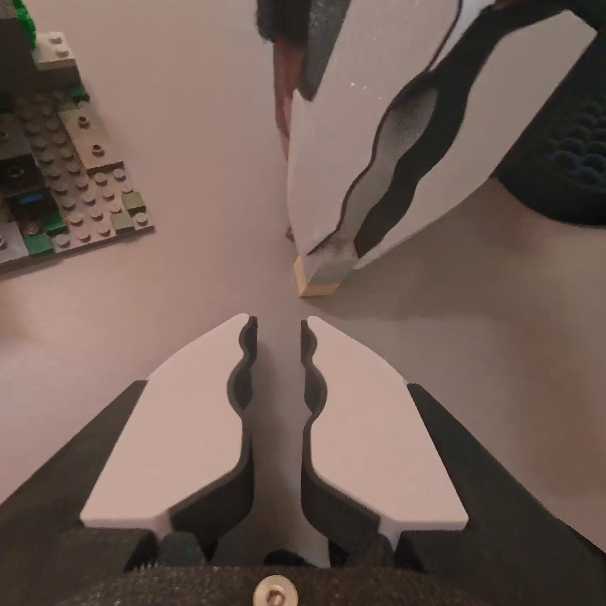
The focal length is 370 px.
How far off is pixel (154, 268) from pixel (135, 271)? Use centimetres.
Roughly 0.8 cm.

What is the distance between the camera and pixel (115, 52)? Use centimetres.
Roughly 20.1 cm.

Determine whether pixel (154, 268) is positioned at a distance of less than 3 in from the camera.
No.

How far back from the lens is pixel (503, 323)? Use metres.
Roughly 0.198 m.

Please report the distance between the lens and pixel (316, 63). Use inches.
Roughly 4.0 in.

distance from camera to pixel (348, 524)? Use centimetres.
Roughly 6.4 cm.

